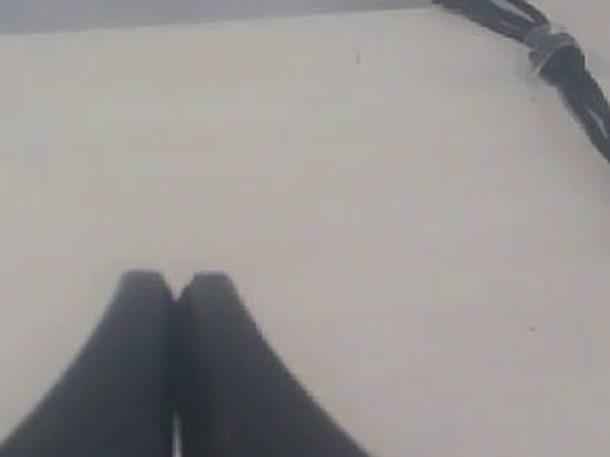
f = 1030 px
* **the spot at pixel (49, 97) depth (from camera):** 61.9 cm
* **the spot at pixel (516, 24) depth (from camera):** 73.2 cm
* **the spot at pixel (250, 145) depth (from camera):** 58.0 cm
